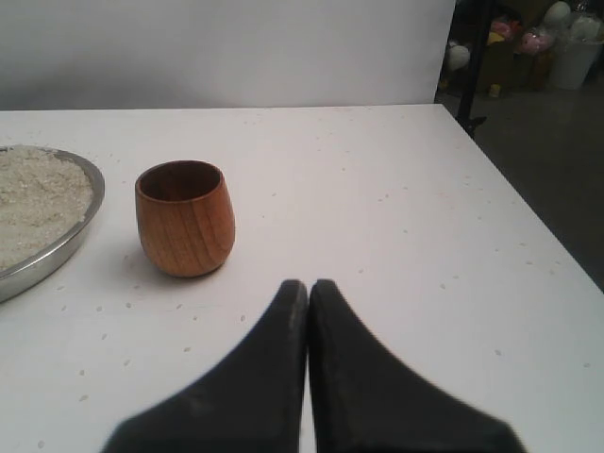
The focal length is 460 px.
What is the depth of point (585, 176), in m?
2.115
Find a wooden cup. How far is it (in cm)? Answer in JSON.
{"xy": [185, 219], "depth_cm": 33.9}
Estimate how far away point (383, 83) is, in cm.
69.6
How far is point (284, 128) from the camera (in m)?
0.632
